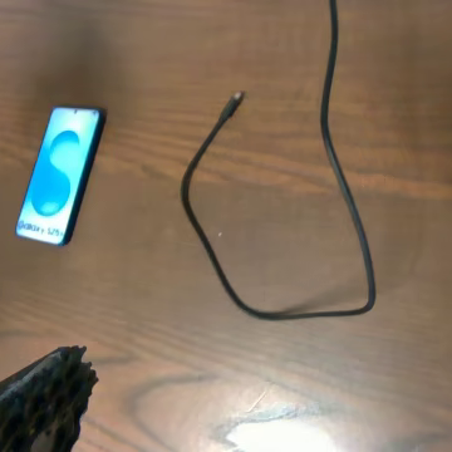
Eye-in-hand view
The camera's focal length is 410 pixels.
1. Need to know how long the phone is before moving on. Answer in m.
0.152m
